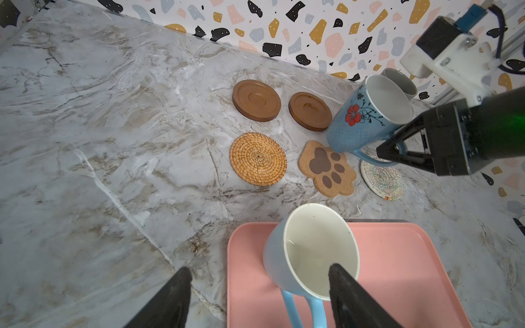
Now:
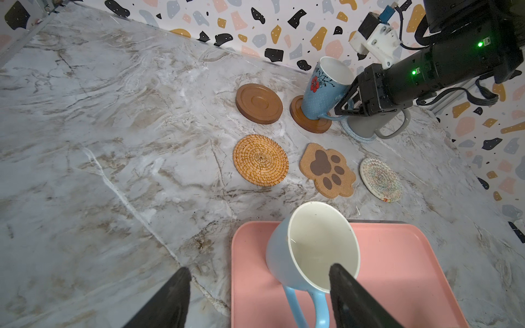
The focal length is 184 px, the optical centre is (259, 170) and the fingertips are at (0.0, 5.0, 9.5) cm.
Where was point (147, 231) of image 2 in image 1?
[140, 235]
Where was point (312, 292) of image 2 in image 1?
[309, 299]
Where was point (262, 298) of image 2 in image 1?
[258, 301]
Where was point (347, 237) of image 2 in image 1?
[346, 239]
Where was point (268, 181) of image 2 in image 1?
[266, 180]
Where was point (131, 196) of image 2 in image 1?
[124, 198]
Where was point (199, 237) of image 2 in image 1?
[194, 239]
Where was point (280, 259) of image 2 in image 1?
[277, 263]
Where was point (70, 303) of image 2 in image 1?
[61, 310]
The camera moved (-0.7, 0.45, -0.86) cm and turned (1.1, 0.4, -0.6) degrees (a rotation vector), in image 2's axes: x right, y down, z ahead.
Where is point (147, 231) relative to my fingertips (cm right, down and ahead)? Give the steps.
In image 1: (140, 235)
Lens distortion: small
Corrected for the turn = (140, 235) rotated by (-1.1, -0.4, 0.6) degrees = (137, 238)
Parallax in x = 137 - 147 = -10 px
Pixels from centre = 137 - 259 = -122 px
Depth = (focal length × move right - pixels from centre × move ahead) / parallax = (184 × (-0.7) - (-122) × (-0.86)) / (-10) = (-128.8 - 104.92) / (-10) = -233.72 / (-10) = 23.4 cm
Right of the camera ≈ -14.2 cm
Down from the camera ≈ 7.3 cm
From the fingertips = (right, down, depth) - fingertips = (-14.2, 7.3, 23.4) - (0.0, 5.0, 9.5) = (-14.2, 2.3, 13.9) cm
Between the fingers? no
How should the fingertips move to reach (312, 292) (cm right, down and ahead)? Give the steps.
In image 1: (309, 299)
Lens distortion: small, but non-square pixels can throw off triangulation
Estimated depth ≈ 17.1 cm
Right of the camera ≈ 4.9 cm
Down from the camera ≈ 10.6 cm
From the fingertips = (right, down, depth) - fingertips = (4.9, 10.6, 17.1) - (0.0, 5.0, 9.5) = (4.9, 5.6, 7.6) cm
Between the fingers? no
